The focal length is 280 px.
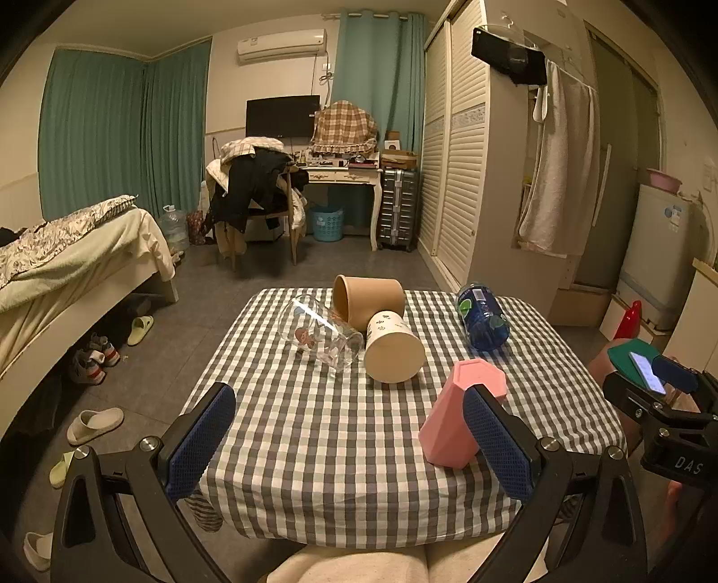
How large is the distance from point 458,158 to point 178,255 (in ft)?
7.56

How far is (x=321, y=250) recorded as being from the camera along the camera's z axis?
2308 mm

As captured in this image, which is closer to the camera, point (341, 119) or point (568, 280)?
point (568, 280)

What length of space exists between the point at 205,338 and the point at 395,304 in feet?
3.67

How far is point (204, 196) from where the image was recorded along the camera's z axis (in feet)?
8.05

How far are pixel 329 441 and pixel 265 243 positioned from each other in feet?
7.90

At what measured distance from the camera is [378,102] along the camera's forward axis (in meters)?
2.07

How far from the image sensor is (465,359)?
366 millimetres

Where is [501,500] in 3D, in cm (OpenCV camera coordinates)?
(15.3, 19.5, 19.6)

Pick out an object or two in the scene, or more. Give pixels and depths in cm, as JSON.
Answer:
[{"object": "checked table", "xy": [314, 448], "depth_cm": 24.5}, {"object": "pink cup", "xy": [453, 417], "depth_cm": 20.1}]

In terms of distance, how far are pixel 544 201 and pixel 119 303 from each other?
8.200 feet

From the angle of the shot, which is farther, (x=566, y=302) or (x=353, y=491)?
(x=566, y=302)

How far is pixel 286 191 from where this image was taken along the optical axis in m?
1.70

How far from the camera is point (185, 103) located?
2.11 meters

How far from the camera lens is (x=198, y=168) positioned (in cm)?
250.0

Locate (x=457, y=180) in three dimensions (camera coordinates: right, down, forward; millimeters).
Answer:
(674, -791, 1511)

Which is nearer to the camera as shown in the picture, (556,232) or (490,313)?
(490,313)

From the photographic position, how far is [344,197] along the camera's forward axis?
2.51 metres
